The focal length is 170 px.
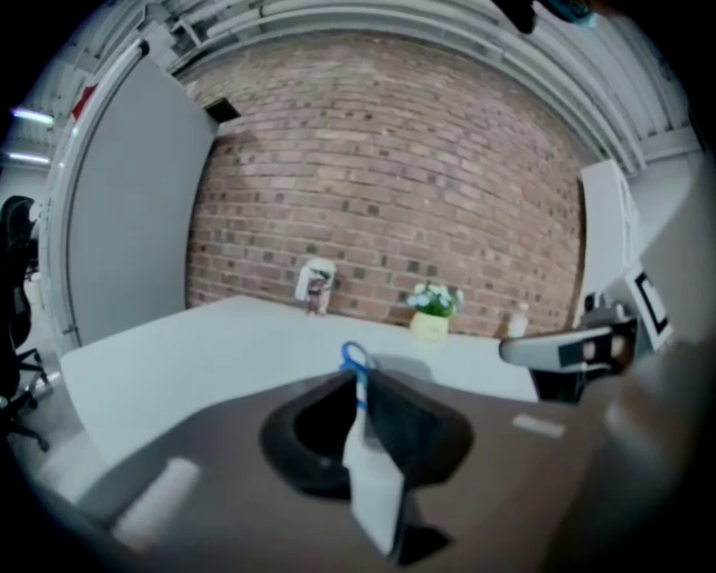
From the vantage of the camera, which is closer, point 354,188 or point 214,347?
point 214,347

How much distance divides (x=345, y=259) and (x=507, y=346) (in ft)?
1.727

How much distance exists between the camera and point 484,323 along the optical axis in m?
0.622

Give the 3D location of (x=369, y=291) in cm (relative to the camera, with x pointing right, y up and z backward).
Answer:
(3.8, -1.3, -60.4)

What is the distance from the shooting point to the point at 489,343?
1.815 ft

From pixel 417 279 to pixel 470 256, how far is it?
23.6 cm

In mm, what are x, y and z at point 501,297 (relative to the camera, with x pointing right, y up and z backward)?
(618, -40, -605)

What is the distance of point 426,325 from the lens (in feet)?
1.682

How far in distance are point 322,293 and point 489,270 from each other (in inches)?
25.81

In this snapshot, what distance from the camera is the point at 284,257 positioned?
58.8 cm

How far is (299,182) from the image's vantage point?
1.797 ft

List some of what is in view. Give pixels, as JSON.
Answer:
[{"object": "blue scissors handle", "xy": [355, 357]}]

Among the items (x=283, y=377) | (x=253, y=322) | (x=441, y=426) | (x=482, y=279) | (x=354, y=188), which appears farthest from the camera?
(x=482, y=279)

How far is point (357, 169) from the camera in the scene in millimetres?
540

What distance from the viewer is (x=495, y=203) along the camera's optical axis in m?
0.548

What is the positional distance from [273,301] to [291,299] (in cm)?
7.7

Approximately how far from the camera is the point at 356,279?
0.598 metres

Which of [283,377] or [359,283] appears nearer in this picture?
[283,377]
